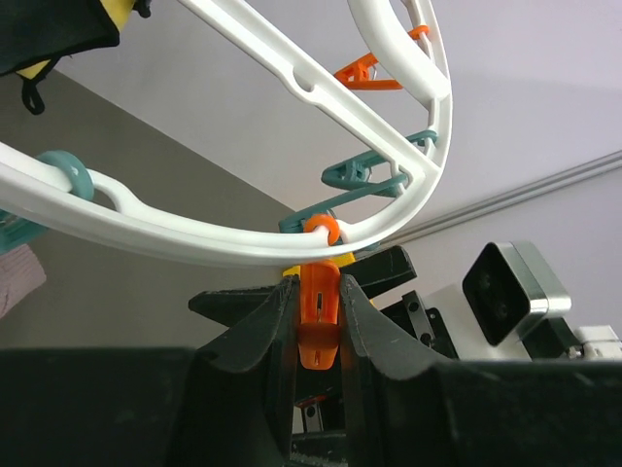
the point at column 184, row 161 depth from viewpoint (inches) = 27.6
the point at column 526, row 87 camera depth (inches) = 25.9
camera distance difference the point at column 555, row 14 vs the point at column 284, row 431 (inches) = 18.3
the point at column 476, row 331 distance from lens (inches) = 8.2
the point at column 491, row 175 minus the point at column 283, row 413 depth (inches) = 31.9
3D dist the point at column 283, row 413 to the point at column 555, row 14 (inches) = 26.9
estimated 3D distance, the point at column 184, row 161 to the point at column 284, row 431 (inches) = 27.2
